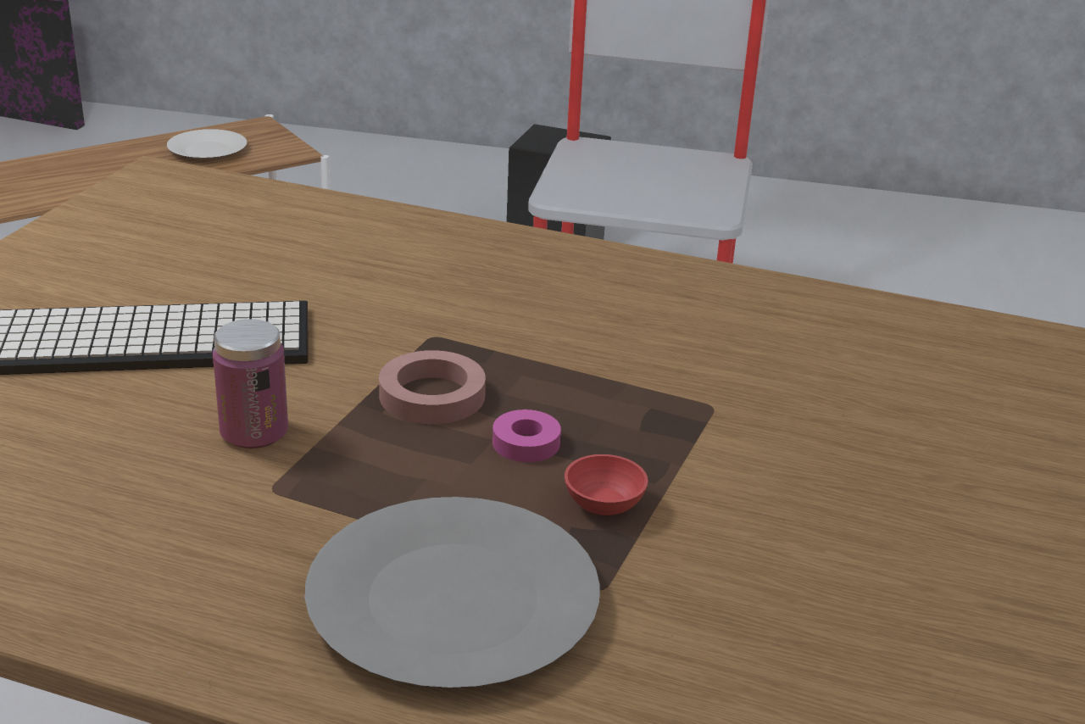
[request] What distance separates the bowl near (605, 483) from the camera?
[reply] 4.4 feet
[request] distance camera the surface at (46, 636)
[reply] 3.7 feet
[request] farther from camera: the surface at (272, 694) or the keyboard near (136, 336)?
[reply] the keyboard near (136, 336)
